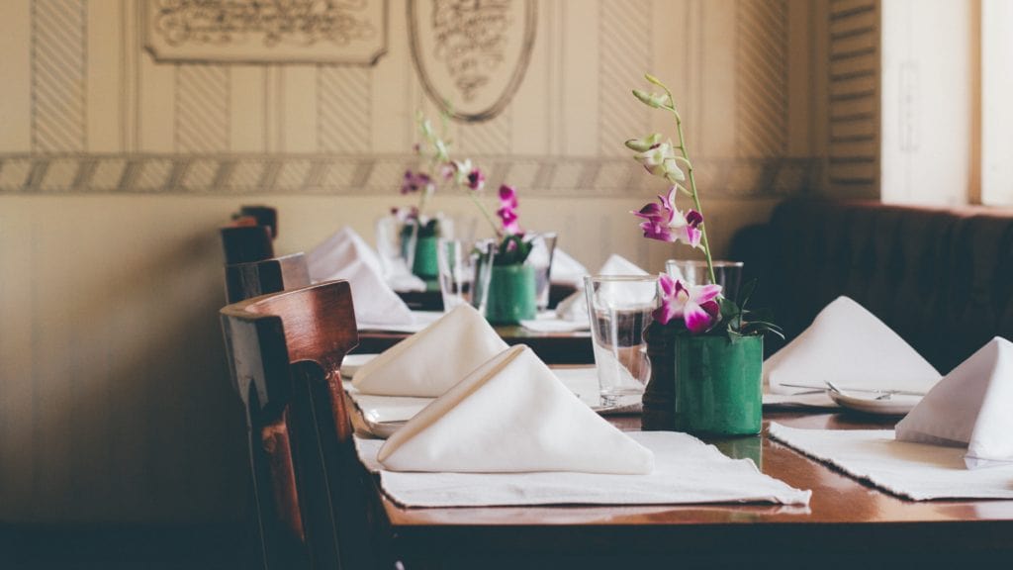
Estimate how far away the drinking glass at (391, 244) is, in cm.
382.6
